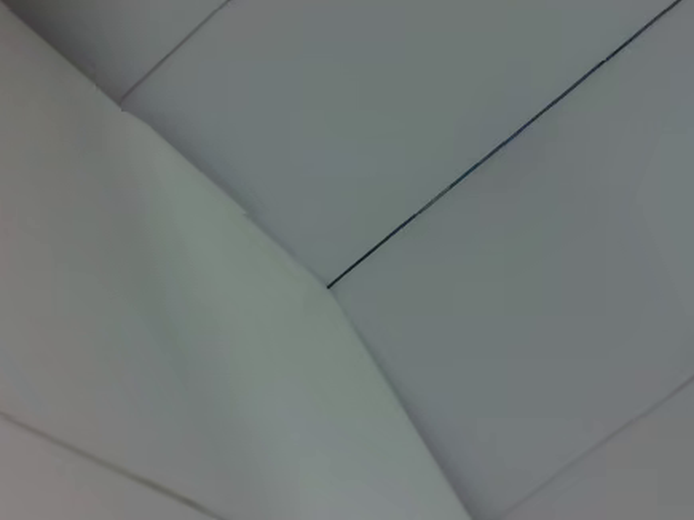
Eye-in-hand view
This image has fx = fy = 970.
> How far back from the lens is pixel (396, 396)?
1.119 metres
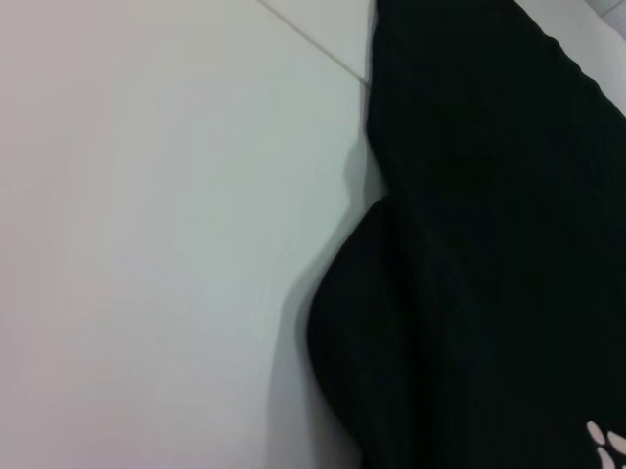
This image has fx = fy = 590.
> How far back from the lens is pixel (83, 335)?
0.170 metres
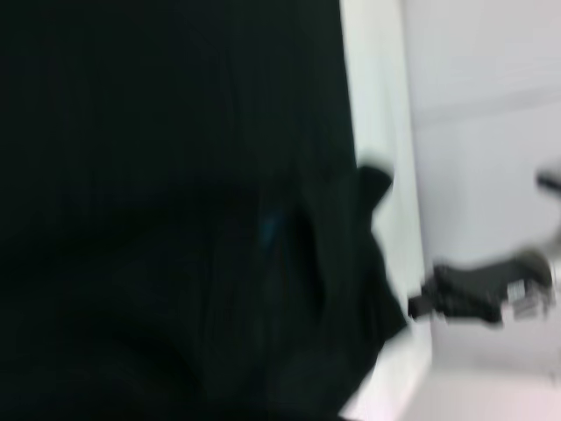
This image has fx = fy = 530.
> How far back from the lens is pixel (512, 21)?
0.854 metres
